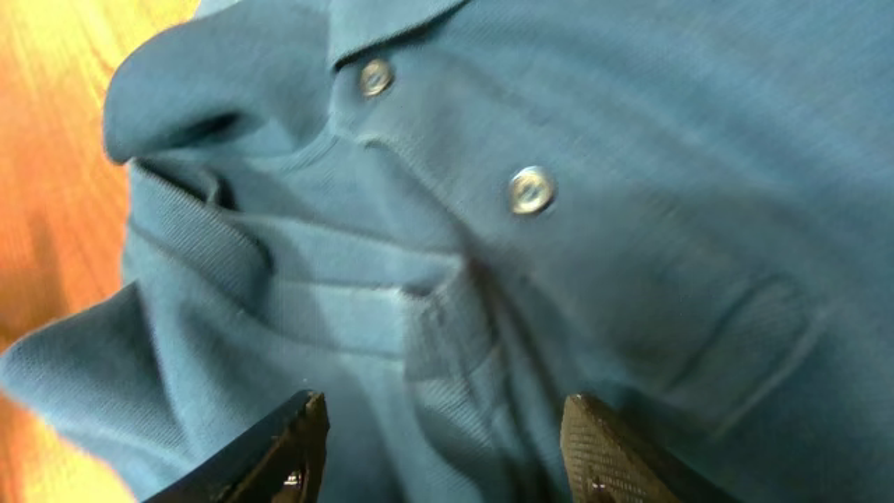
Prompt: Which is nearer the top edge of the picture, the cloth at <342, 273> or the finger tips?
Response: The cloth at <342, 273>.

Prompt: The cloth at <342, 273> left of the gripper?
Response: Yep.

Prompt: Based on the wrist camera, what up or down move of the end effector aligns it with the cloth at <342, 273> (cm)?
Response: up 0.3

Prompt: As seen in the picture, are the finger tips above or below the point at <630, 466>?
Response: Above.

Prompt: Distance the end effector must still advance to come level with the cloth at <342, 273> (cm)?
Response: 5.9

